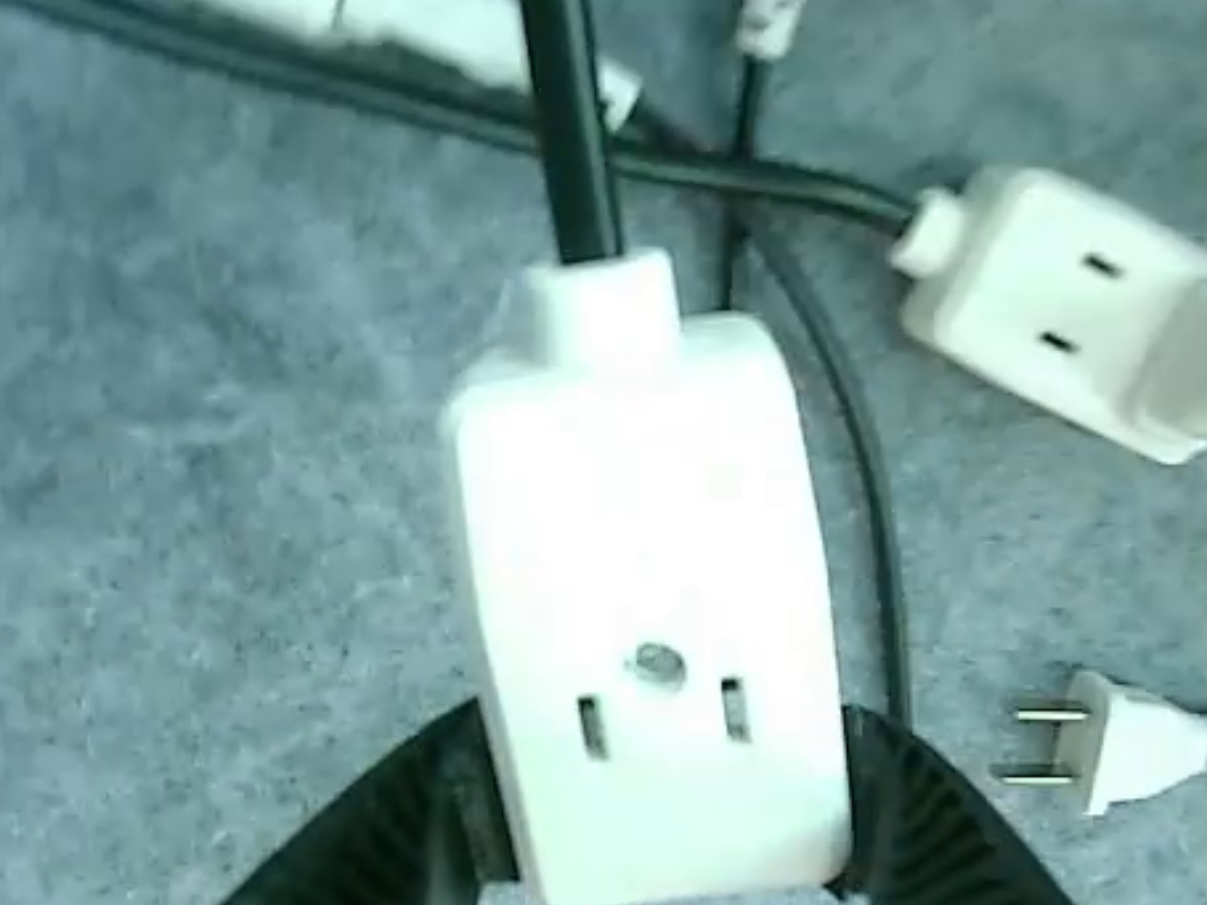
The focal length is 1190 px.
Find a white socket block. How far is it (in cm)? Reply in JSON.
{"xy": [643, 606], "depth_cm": 10.3}
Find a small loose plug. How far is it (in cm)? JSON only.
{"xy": [1128, 741], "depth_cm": 20.9}
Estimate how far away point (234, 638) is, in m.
0.194
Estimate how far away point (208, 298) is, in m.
0.178
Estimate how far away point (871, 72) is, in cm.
17.8
